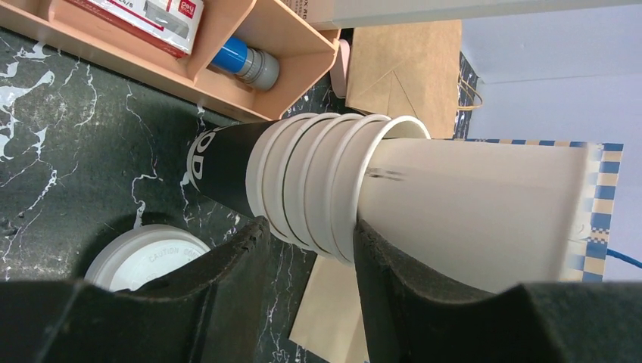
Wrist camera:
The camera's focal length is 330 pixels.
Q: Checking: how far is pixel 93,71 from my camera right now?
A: In this image, the depth of pixel 93,71 is roughly 211 mm.
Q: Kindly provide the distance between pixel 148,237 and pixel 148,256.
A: Between pixel 148,237 and pixel 148,256, the distance is 13 mm.
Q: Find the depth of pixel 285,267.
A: In this image, the depth of pixel 285,267 is roughly 376 mm.
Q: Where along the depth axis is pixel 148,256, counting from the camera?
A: Pixel 148,256 sits 219 mm from the camera.
